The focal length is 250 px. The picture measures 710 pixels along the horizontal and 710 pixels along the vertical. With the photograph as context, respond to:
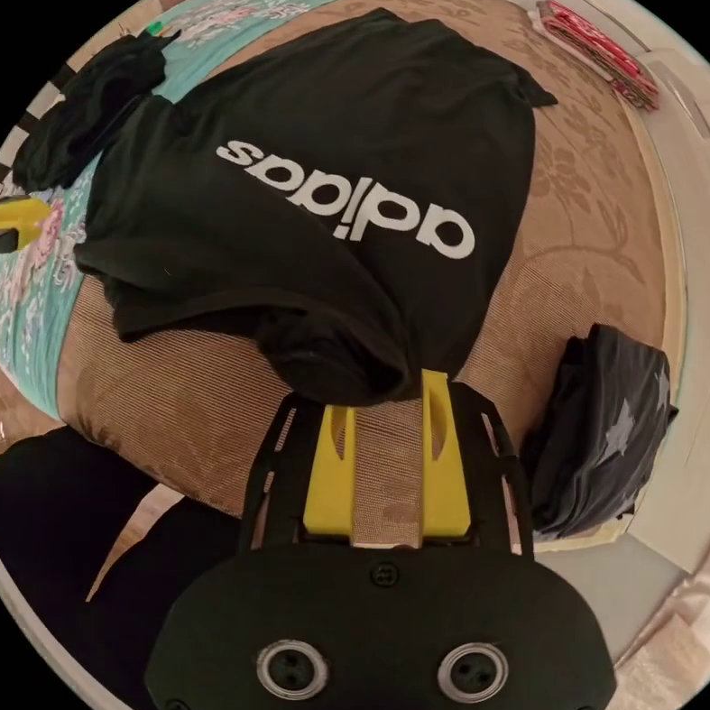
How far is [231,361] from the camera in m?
0.207

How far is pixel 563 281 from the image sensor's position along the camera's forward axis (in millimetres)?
239

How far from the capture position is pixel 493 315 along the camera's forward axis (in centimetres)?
23.4

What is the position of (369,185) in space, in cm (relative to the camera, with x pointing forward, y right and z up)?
(21.2, 1.0, 16.1)

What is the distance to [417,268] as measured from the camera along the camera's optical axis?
211 mm

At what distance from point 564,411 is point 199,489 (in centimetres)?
36.9

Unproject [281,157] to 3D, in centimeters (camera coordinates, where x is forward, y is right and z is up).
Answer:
(20.6, -7.7, 19.7)

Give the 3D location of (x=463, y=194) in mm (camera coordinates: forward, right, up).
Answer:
(218, 107, 169)

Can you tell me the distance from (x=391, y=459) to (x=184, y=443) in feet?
0.653

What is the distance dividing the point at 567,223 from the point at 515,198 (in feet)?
0.319

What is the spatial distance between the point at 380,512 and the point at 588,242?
44.8 centimetres

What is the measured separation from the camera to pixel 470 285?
21.9 cm

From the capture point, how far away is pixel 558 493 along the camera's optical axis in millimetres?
171

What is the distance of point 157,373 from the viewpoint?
0.197m

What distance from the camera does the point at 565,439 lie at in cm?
18.5

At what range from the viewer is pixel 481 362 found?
23.3 cm

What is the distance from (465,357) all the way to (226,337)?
0.717 ft

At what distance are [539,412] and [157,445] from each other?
414 mm
